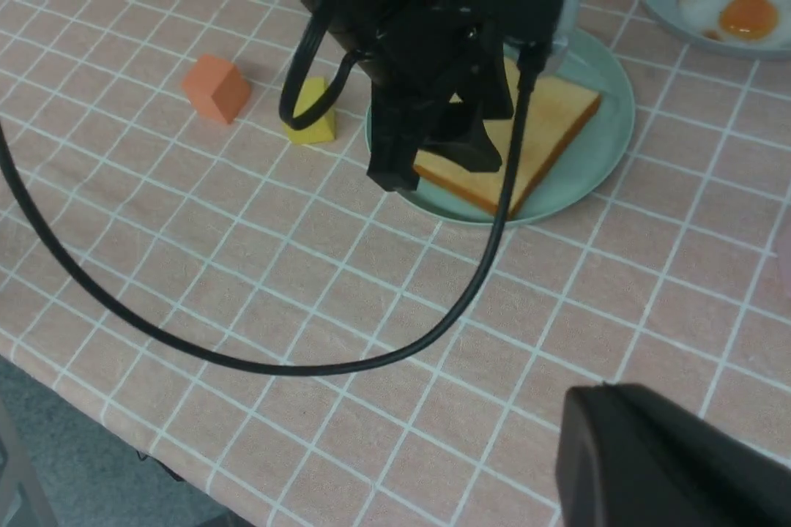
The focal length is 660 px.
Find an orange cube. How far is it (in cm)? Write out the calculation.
Pixel: (216, 88)
Endpoints: (189, 70), (242, 107)
Span in the image = √((242 − 189)² + (107 − 70)²) = 65 px
Physical span ≈ 5.0 cm
Depth = focal length × physical span / span in the image = 660 × 5.0 / 65 = 50.8 cm
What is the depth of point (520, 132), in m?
0.372
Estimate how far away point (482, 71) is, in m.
0.350
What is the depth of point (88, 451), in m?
1.257
